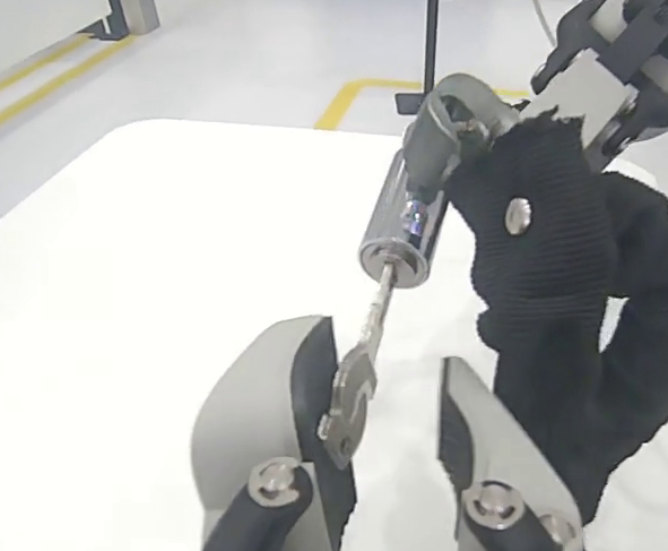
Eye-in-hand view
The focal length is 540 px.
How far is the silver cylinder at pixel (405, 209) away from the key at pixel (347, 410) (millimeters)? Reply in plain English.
The straight-line distance between the silver cylinder at pixel (405, 209) and the key at pixel (347, 410) is 51 millimeters.
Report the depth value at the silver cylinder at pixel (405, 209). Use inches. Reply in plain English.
The range from the camera to the silver cylinder at pixel (405, 209) is 5.2 inches.
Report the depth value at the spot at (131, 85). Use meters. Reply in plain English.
The distance from the camera to the spot at (131, 85) is 3.048 meters.
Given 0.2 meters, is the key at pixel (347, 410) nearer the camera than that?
Yes.
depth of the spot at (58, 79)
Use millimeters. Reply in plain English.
The spot at (58, 79) sits 3165 millimeters from the camera.
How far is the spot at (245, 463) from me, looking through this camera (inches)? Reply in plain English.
Looking through the camera, the spot at (245, 463) is about 3.8 inches away.
